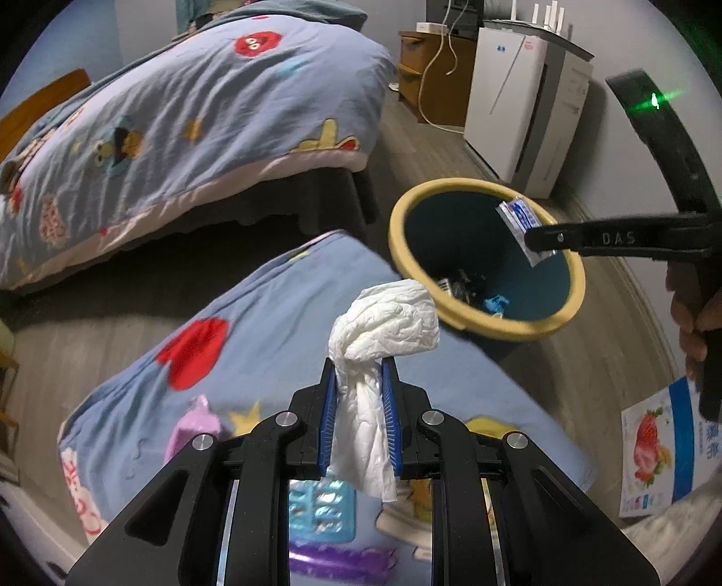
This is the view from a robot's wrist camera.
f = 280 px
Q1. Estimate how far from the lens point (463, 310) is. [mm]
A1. 241 mm.

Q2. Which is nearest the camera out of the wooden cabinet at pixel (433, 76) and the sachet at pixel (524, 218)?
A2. The sachet.

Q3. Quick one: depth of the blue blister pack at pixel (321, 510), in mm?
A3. 168 mm.

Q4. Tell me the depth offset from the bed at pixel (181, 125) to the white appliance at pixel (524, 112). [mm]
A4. 252 mm.

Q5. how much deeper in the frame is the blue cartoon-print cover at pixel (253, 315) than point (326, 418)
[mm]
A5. 192 mm.

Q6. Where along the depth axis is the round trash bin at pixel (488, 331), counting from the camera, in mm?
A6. 236 mm.

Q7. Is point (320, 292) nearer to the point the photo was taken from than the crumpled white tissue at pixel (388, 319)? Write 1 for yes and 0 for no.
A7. 0

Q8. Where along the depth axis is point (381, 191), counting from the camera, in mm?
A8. 796 mm.

